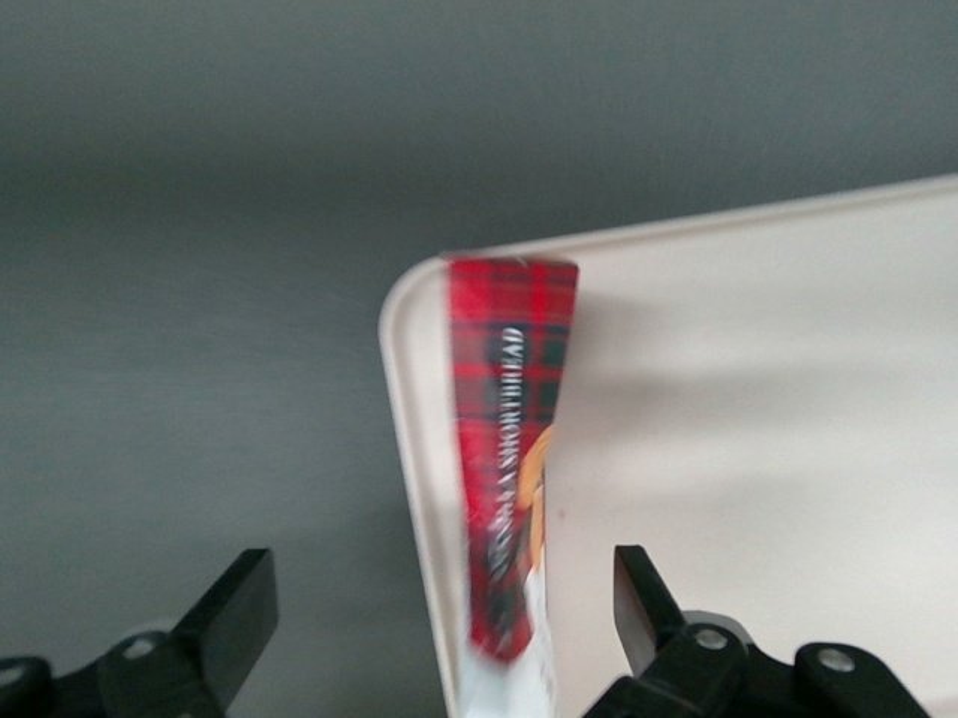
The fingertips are 4 inches off the table.
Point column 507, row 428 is 4 inches above the table.
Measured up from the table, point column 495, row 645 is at 3 inches.
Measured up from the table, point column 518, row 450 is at 4 inches.
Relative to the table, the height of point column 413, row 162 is 0 inches.
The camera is 10 inches above the table.
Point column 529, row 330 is 4 inches above the table.
